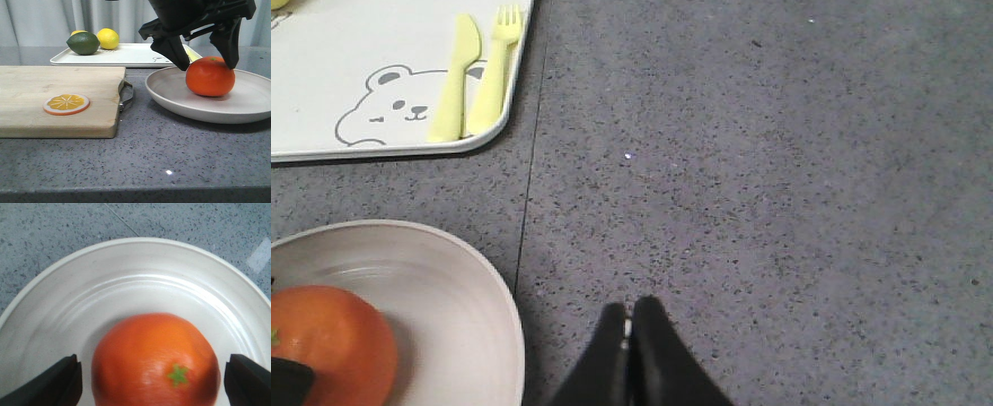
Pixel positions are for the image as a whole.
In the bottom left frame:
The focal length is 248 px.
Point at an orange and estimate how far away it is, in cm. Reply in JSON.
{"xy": [154, 377], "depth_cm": 11.1}
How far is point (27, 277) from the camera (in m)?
0.167
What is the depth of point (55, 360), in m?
0.158
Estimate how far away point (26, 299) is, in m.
0.140
